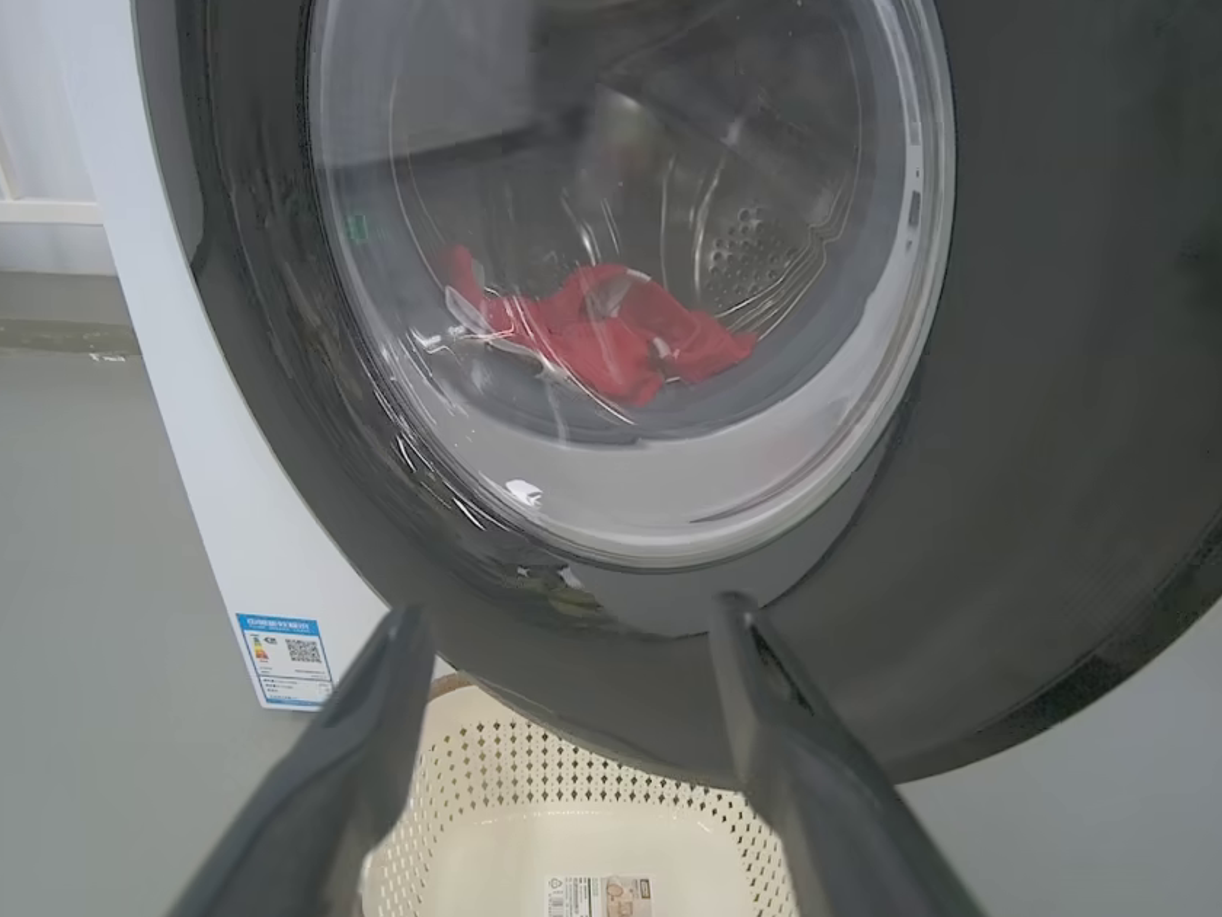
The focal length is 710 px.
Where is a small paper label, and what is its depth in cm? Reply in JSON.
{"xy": [598, 908], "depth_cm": 49.5}
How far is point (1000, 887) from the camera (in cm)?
51.9
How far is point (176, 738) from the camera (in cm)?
59.6
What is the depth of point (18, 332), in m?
1.045
